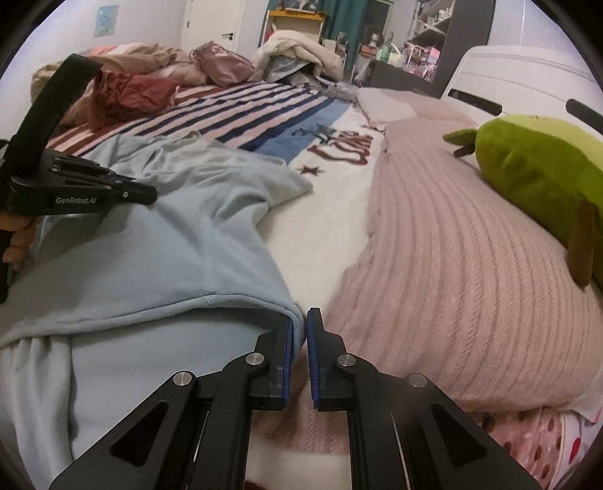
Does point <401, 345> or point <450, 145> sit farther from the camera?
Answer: point <450, 145>
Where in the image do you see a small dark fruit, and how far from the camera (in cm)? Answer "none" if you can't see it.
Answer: none
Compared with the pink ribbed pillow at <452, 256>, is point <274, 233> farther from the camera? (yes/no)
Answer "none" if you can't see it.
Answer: Yes.
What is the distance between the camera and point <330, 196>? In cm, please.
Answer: 27.0
